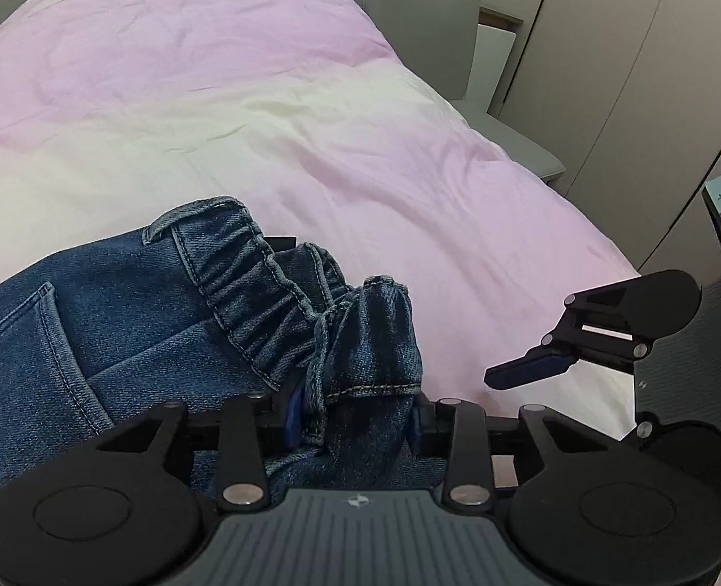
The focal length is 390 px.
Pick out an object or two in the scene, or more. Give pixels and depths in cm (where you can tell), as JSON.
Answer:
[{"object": "waistband", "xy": [258, 302]}, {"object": "grey upholstered chair", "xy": [418, 13], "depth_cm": 76.3}]

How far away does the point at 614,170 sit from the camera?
1146mm

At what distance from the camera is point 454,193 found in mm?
338

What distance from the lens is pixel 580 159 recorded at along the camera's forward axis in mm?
1244

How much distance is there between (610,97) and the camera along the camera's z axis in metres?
1.018

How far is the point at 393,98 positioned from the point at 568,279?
287 mm

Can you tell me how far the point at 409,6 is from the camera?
2.429ft

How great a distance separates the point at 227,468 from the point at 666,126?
146.3 cm

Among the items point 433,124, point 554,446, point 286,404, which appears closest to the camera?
point 554,446

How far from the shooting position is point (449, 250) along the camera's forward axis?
285mm

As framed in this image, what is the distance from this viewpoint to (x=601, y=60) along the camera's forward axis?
970 millimetres

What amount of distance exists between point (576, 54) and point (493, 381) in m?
1.419

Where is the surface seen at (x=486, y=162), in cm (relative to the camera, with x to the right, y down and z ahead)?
(14.0, -14.5, 39.5)

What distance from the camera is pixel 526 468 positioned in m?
0.078

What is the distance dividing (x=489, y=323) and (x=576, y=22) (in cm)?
140.3

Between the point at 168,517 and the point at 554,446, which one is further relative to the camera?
the point at 554,446

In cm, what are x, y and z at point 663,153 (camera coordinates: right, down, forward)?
(103.8, -47.5, 94.6)

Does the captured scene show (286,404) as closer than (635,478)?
No
